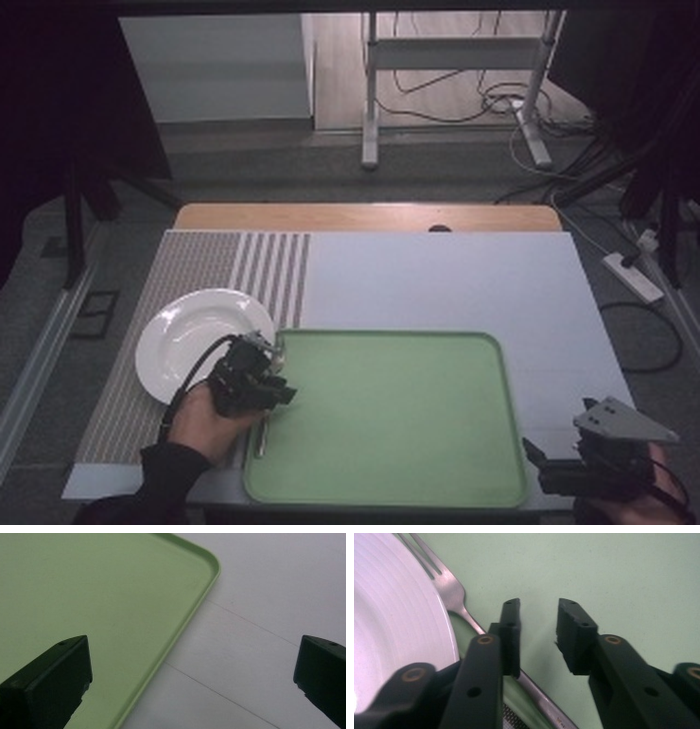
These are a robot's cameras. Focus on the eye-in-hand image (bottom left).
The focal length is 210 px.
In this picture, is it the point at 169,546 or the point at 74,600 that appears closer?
the point at 74,600

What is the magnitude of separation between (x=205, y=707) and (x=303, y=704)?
0.103 metres

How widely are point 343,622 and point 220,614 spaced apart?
16.7cm

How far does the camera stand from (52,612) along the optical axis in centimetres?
21.2

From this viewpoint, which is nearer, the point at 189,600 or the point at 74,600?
the point at 74,600

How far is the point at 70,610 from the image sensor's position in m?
0.216

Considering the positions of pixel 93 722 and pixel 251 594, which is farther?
pixel 251 594

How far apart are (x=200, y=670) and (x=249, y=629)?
0.084m

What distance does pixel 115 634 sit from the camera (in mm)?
210

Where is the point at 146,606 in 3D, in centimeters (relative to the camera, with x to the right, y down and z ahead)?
(-2.9, -2.8, 23.3)

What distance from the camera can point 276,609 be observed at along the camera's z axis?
0.863 ft

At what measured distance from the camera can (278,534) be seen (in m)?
0.339

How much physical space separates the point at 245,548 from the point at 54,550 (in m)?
0.266

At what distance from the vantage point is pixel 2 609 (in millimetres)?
205

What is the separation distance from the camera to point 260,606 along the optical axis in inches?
10.28

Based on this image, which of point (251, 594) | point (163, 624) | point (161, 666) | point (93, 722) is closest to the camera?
point (93, 722)

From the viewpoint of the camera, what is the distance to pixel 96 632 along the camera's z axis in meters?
0.208

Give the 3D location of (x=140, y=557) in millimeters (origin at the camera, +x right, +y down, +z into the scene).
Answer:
(-43, -97, 270)

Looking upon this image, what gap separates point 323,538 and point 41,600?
1.454 ft

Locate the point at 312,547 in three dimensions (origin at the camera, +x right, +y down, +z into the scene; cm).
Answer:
(22.9, -13.7, 33.4)

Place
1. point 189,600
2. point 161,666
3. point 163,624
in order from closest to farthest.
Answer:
point 161,666, point 163,624, point 189,600

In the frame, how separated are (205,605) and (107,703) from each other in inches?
5.98

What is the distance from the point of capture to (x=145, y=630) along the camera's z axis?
219 millimetres
